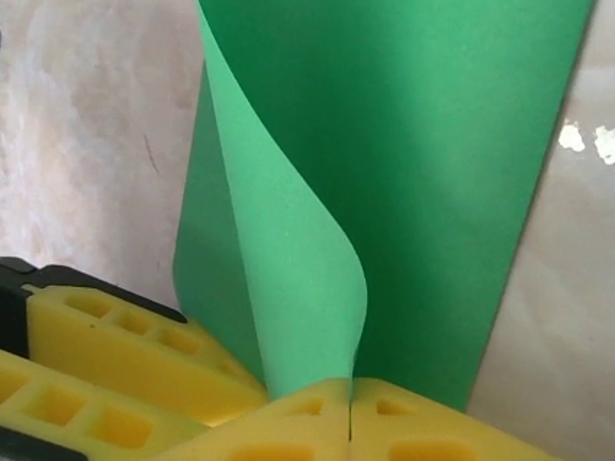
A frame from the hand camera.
depth of the paper near (x=437, y=128) (centimetres) ... 8.9
point (x=496, y=106) z-depth (centimetres) ... 8.1
point (x=124, y=286) to the paper near (x=437, y=128) straight line (centimetres) ... 13.7
lens-to-point (x=454, y=31) distance (centimetres) ... 8.4
